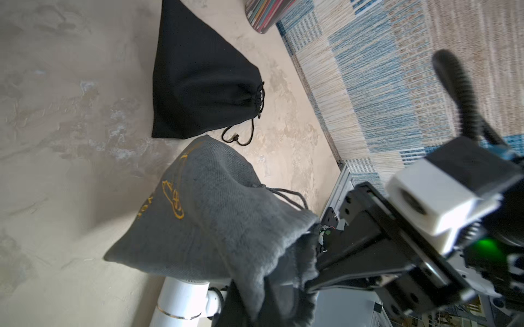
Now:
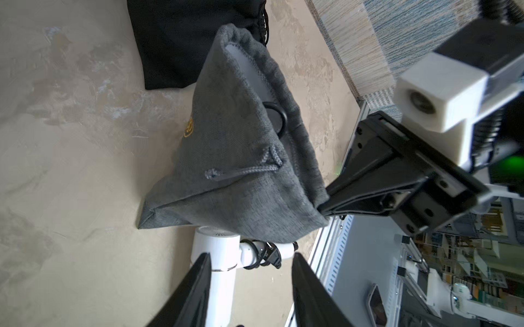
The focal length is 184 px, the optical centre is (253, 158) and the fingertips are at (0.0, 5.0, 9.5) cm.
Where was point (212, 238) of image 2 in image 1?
[182, 283]
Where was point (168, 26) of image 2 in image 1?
[182, 97]
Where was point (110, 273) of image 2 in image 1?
[77, 305]
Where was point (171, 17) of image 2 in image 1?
[185, 90]
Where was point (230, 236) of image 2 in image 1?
[199, 284]
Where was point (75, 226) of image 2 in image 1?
[56, 253]
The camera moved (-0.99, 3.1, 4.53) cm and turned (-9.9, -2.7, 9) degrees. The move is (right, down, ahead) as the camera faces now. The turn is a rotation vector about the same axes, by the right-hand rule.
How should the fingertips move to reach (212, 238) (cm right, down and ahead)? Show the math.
In image 1: (182, 283)
Lens distortion: small
Without the rotation = (182, 283) rotated by (9.9, 2.7, -9) degrees = (214, 247)
Parallax in y = 247 − 238 = 9 px, too small to triangulate
Depth ≈ 24.0 cm
Right of the camera ≈ -5.3 cm
Down from the camera ≈ 9.7 cm
Offset = (right, down, depth) − fingertips = (-5.3, 9.7, 24.0) − (0.0, 5.0, 9.5) = (-5.3, 4.7, 14.5) cm
Between the fingers? no
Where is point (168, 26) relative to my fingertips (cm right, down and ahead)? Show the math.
In image 1: (182, 97)
Lens distortion: small, but non-square pixels can throw off triangulation
Depth ≈ 22.1 cm
Right of the camera ≈ -10.2 cm
Down from the camera ≈ -14.9 cm
Offset = (right, down, depth) − fingertips = (-10.2, -14.9, 22.1) − (0.0, 5.0, 9.5) = (-10.2, -19.9, 12.6) cm
Between the fingers? no
